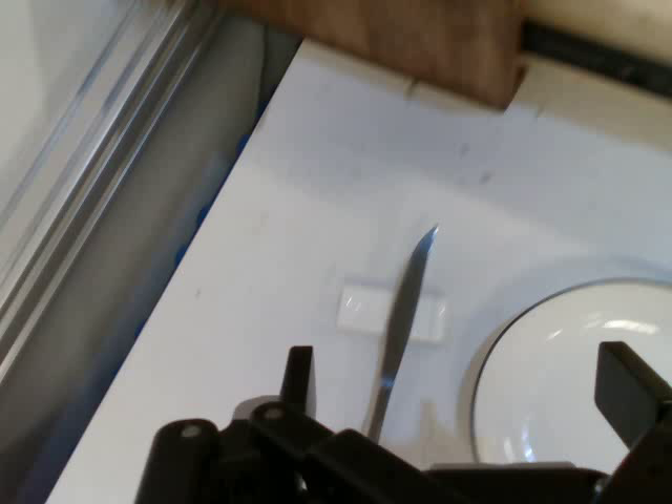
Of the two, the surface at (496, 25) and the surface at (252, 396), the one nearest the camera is the surface at (496, 25).
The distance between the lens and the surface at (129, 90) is 22.0 in.
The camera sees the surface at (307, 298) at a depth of 18.2 in.
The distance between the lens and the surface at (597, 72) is 16.2 in.
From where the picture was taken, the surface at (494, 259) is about 17.4 in away.
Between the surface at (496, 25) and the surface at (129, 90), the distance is 12.8 in.
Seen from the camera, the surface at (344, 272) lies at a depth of 18.2 in.
